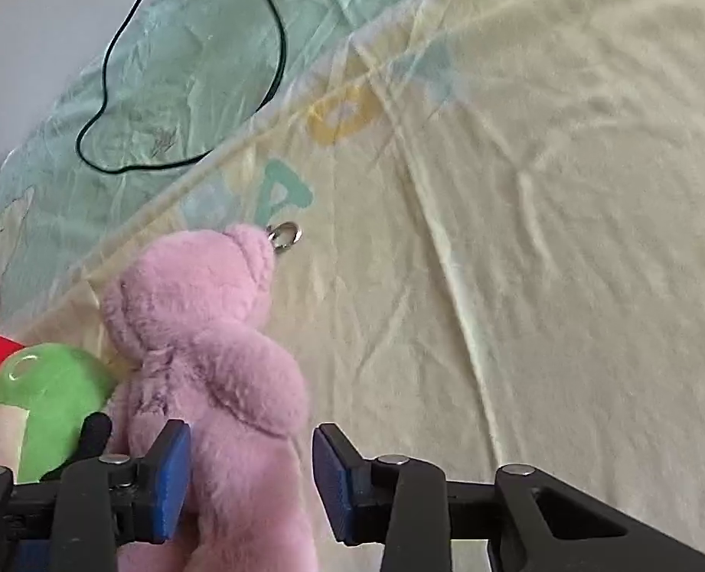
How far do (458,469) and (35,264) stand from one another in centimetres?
39.7

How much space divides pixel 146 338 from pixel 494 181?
132 millimetres

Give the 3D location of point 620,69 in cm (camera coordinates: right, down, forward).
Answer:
(9.4, -7.2, 17.0)

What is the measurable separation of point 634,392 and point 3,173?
733mm

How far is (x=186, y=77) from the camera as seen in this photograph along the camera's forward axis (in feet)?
1.22

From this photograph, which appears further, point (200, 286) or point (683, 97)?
point (200, 286)

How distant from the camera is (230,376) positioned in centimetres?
17.4

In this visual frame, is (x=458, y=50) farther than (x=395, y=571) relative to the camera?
Yes

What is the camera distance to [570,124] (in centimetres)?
17.6

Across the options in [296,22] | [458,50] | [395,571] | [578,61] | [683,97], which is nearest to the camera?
[395,571]

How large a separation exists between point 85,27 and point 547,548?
631mm

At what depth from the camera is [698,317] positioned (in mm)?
131

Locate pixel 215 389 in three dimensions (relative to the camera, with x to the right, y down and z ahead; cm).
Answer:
(-4.3, 3.3, 17.7)

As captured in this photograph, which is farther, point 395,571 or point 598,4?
point 598,4

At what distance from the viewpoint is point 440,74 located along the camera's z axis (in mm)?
220

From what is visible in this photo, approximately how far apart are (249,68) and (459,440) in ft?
0.83

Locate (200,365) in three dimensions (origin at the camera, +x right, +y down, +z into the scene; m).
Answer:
(-0.050, 0.026, 0.182)

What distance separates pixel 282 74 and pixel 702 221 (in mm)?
225

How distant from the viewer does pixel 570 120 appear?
0.18m

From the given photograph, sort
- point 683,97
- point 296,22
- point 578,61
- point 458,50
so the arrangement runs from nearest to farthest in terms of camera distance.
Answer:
point 683,97, point 578,61, point 458,50, point 296,22

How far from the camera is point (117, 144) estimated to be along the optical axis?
0.40 metres

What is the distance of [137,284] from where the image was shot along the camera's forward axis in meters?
0.19

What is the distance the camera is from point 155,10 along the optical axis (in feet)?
1.60
